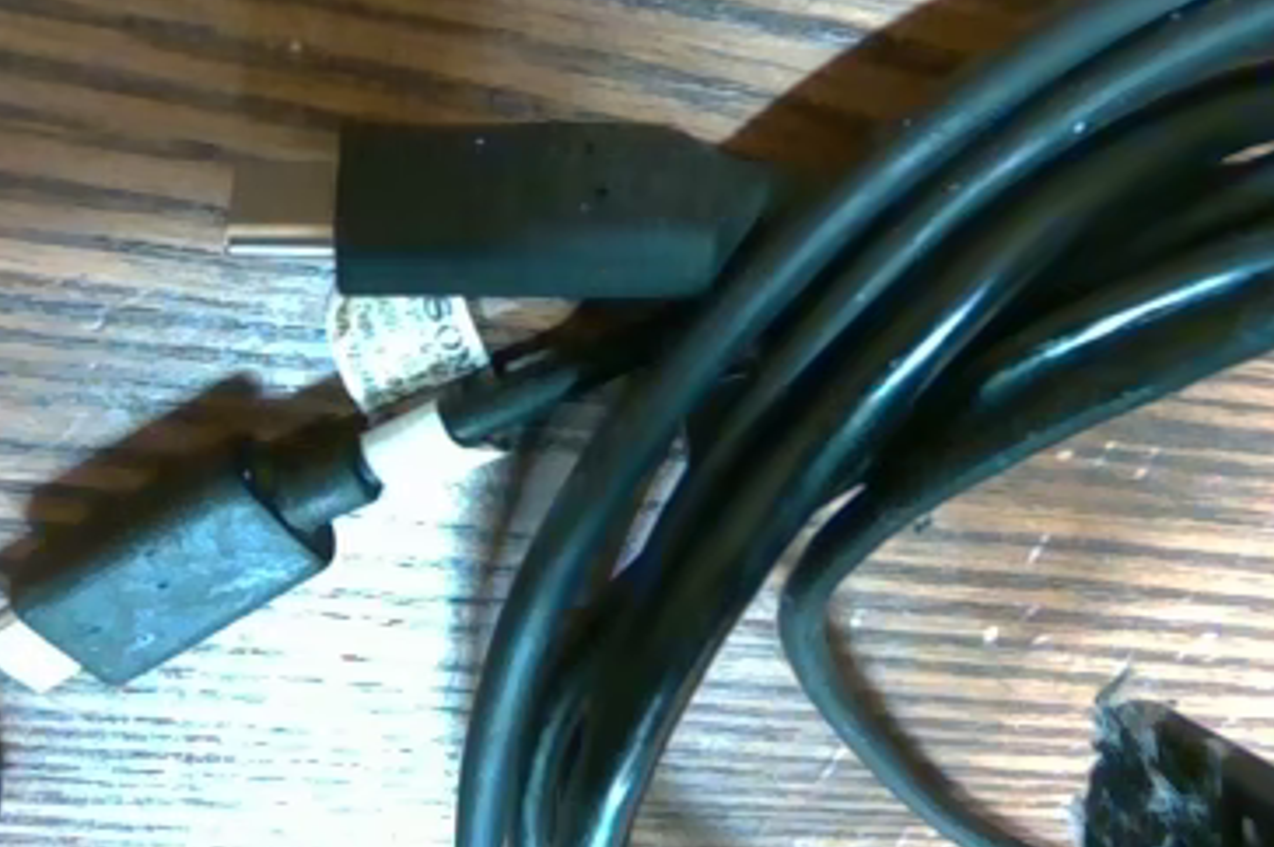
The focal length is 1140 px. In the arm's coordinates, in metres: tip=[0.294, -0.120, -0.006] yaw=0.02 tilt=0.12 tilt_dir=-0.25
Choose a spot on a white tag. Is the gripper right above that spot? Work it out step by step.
White tag: at (404, 341)
Where the gripper would land: (540, 747)
Error right in the image ≈ -0.009 m
Error up in the image ≈ 0.036 m
Image right, in the arm's axes = (cos(yaw), sin(yaw)) = (cos(0.02), sin(0.02)) = (1.000, 0.020)
Image up, in the arm's axes = (-sin(yaw), cos(yaw)) = (-0.020, 1.000)
Move = error right × image right + error up × image up = -0.009 × (1.000, 0.020) + 0.036 × (-0.020, 1.000) = (-0.010, 0.036) m
New position = tip + move = (0.294, -0.120) + (-0.010, 0.036) = (0.284, -0.084) m
Distance to move = √((-0.010)² + 0.036²) = 0.037 m
Lined up (within 0.02 m)? 0.037 ≥ 0.02, so no
